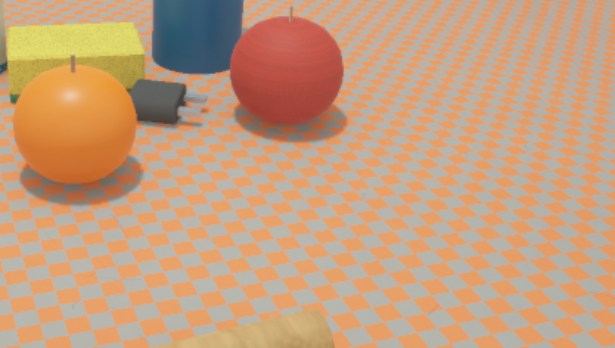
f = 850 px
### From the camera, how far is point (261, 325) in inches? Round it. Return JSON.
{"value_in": 14}

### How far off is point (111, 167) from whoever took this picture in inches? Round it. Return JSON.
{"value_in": 18}

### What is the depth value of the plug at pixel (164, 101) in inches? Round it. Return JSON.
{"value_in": 22}

